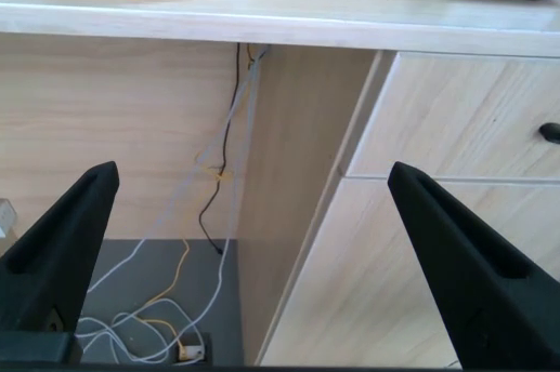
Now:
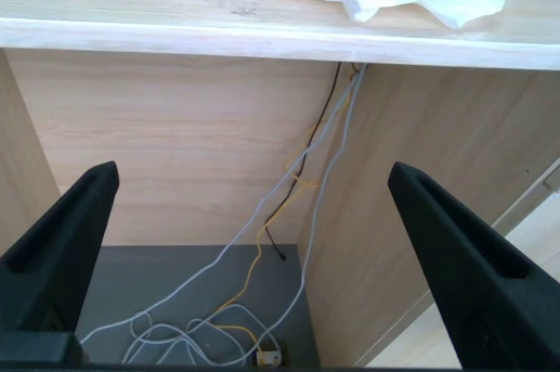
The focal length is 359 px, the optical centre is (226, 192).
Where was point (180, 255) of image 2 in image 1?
[115, 249]
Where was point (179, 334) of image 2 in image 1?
[103, 328]
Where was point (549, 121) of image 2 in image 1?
[337, 104]
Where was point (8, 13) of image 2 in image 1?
out of view
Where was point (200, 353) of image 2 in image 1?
[122, 346]
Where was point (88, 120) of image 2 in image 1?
out of view
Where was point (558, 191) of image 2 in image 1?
[345, 176]
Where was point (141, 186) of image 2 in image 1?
[65, 178]
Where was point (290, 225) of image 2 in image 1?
[226, 220]
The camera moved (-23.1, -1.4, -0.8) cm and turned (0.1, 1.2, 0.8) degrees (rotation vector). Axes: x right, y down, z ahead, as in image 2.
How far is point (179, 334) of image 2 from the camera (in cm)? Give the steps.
Match in image 1: (103, 328)
Lens distortion: small
Corrected for the turn = (103, 328) rotated by (-0.1, -1.2, -0.8) degrees = (96, 331)
Disparity in x = 96 − 179 = -83 px
Pixels from centre = 96 − 226 = -130 px
Depth = (focal length × move right − pixels from centre × move ahead) ÷ disparity = (359 × (-23.1) − (-130) × (-0.8)) ÷ (-83) = (-8292.9 − 104) ÷ (-83) = -8396.9 ÷ (-83) = 101.2 cm
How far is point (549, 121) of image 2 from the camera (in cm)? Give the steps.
Match in image 1: (337, 104)
Lens distortion: too large to triangulate
Depth by eye ≈ 36.2 cm
